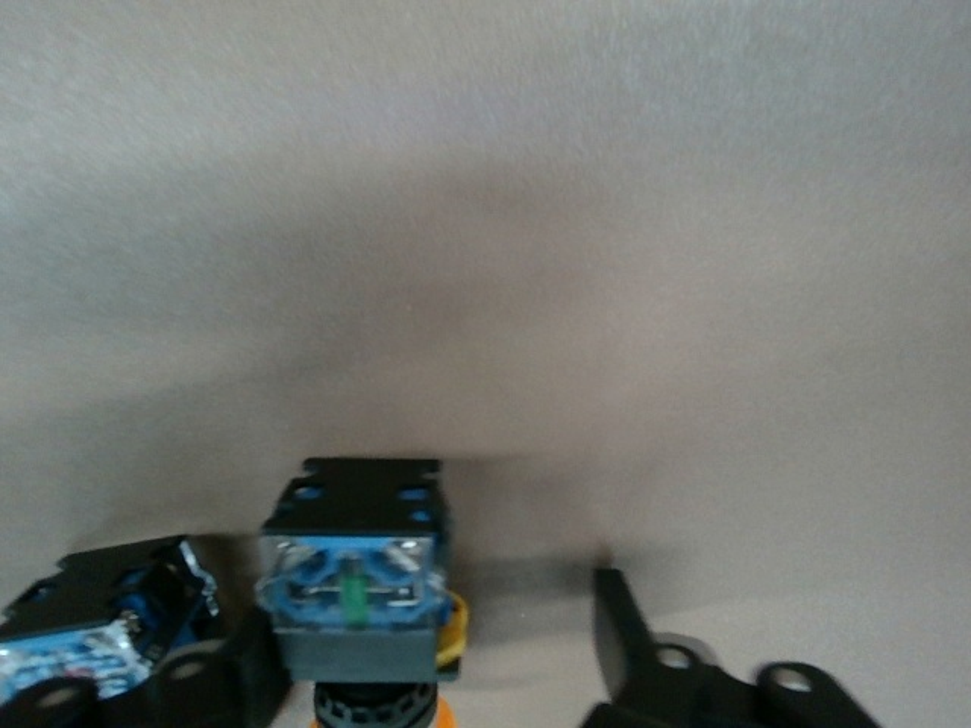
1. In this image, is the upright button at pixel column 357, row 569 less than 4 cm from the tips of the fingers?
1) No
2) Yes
1) No
